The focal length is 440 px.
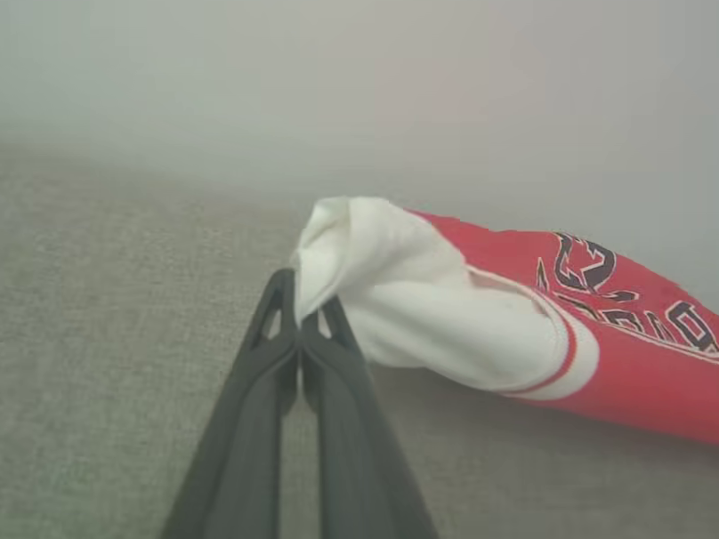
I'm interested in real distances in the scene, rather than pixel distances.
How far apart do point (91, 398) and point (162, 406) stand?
0.97 inches

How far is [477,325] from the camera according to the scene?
13.2 centimetres

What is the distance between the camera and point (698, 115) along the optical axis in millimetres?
403

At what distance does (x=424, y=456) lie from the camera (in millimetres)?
179

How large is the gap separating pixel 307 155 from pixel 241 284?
222mm

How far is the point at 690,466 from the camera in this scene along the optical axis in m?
0.23

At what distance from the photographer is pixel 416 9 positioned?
33.4 centimetres

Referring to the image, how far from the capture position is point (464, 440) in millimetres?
193

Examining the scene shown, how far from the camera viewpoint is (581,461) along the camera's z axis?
0.21m

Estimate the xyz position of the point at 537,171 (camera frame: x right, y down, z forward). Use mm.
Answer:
(169, -95, 432)

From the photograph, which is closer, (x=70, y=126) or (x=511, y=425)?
(x=511, y=425)

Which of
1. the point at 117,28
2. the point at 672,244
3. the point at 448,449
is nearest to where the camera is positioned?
the point at 448,449

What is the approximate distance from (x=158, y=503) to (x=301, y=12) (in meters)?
0.34

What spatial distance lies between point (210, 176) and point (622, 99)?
38.2 centimetres

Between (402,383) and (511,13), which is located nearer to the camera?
(402,383)

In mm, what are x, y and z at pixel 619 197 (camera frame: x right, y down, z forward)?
(259, -73, 454)

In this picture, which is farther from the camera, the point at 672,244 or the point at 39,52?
the point at 672,244

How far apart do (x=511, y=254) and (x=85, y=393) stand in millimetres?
240

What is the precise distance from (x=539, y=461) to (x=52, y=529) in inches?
7.29

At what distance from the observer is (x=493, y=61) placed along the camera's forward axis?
0.36 meters

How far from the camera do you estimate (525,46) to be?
1.172 ft

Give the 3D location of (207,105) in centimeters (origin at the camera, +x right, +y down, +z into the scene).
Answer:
(-13.6, -14.7, 37.1)

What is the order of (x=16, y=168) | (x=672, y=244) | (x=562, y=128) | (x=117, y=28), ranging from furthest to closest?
(x=672, y=244), (x=562, y=128), (x=117, y=28), (x=16, y=168)
